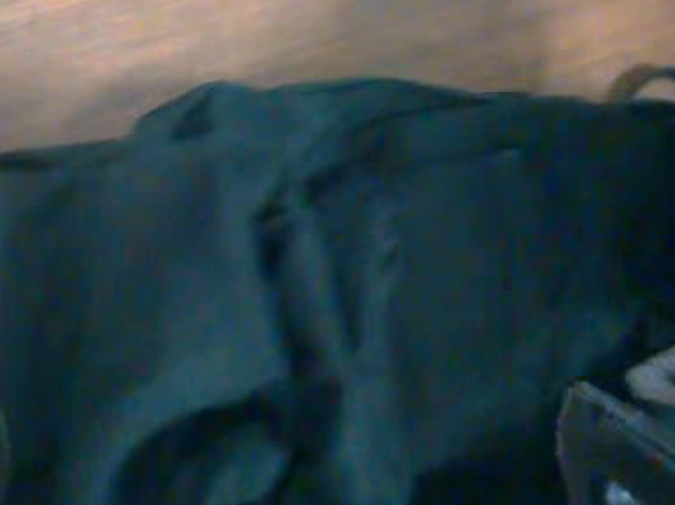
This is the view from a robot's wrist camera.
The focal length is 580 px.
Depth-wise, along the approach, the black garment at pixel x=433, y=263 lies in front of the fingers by 15.6 cm.
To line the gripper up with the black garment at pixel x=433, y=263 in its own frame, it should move 6.7 cm right and 6.4 cm down.
